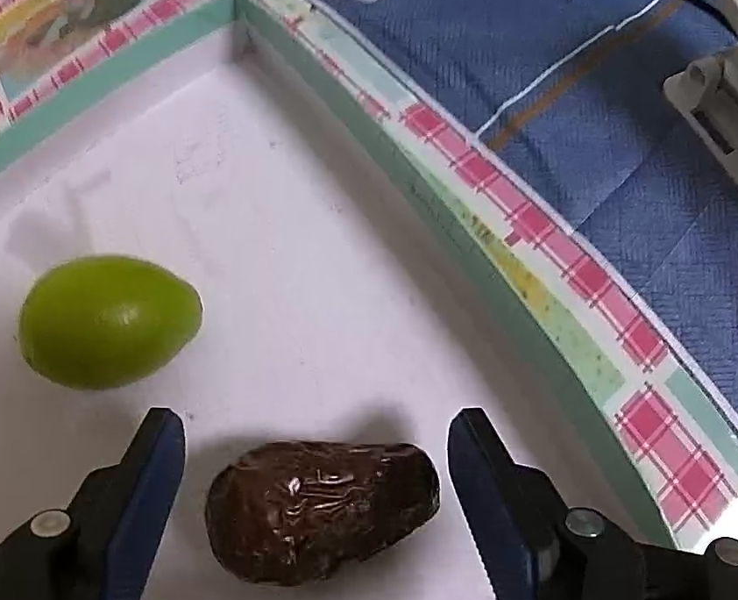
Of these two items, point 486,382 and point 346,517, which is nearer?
point 346,517

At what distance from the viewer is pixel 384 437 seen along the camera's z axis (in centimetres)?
14.5

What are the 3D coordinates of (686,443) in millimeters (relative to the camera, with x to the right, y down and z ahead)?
(98, 44, 140)

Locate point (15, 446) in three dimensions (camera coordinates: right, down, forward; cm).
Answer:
(-11.7, 5.1, 14.7)

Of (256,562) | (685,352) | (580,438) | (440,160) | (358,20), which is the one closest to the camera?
(256,562)

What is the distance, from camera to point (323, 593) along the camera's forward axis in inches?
5.18

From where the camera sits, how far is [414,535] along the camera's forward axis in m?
0.136

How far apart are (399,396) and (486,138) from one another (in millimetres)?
94

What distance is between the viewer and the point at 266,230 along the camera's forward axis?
0.548 ft

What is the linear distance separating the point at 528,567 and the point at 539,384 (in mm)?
71

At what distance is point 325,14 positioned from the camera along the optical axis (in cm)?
20.1

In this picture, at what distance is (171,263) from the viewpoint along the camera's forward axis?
0.542ft

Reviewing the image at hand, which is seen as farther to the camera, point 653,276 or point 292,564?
point 653,276

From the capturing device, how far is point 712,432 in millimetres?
140

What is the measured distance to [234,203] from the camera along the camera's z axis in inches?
6.74

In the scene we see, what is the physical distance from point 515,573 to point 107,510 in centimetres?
6.5

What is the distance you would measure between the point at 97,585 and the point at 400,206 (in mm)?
127

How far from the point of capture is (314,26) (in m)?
0.198

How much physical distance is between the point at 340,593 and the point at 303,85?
6.21 inches

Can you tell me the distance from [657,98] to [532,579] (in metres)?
0.187

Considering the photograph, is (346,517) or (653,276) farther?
(653,276)

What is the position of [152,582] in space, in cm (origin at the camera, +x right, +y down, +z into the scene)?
(-6.1, 8.4, 13.3)

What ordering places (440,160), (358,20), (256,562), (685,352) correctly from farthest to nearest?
(358,20), (440,160), (685,352), (256,562)
